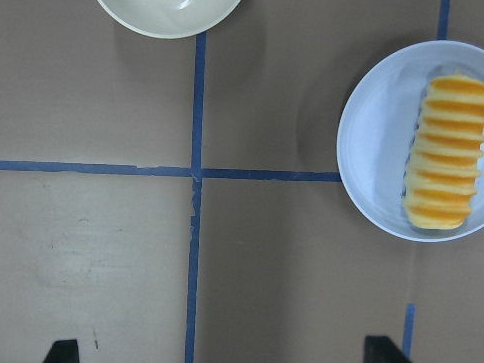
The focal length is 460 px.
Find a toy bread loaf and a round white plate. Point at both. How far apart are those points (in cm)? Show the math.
Toy bread loaf: pixel (441, 174), depth ≈ 44.7 cm
Round white plate: pixel (376, 131), depth ≈ 48.2 cm
Difference across the image ≈ 6.6 cm
Depth difference = 48.2 - 44.7 = 3.5 cm
Distance = √(difference across the image² + depth difference²) = √(6.6² + 3.5²) = 7.5 cm
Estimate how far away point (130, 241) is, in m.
0.497
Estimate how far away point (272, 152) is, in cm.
48.6
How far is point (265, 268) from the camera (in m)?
0.502
